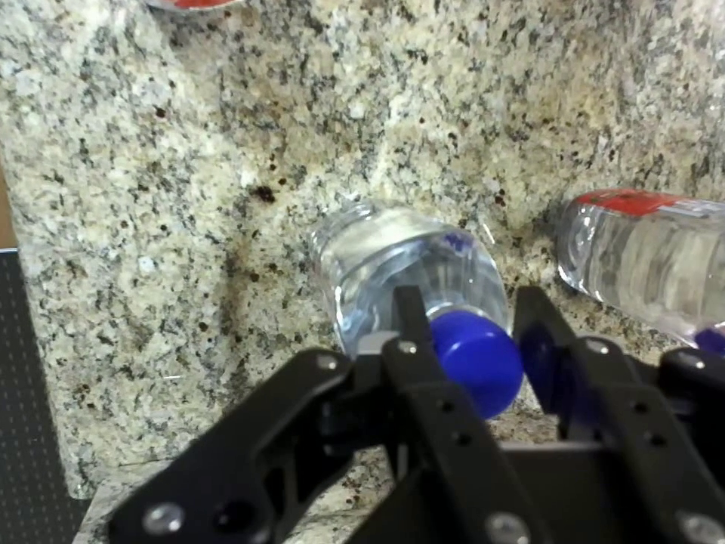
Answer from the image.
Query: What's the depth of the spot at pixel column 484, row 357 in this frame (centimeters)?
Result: Somewhere near 15.4cm.
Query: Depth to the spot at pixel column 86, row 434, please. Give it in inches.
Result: Somewhere near 12.9in.
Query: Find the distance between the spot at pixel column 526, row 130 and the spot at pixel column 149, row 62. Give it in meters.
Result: That's roughly 0.212m.
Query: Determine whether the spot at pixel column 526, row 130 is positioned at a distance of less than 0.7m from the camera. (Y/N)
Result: Y.
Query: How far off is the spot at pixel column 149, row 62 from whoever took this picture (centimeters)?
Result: It's 28.7cm away.
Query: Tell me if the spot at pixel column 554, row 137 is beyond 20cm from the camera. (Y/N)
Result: Y.
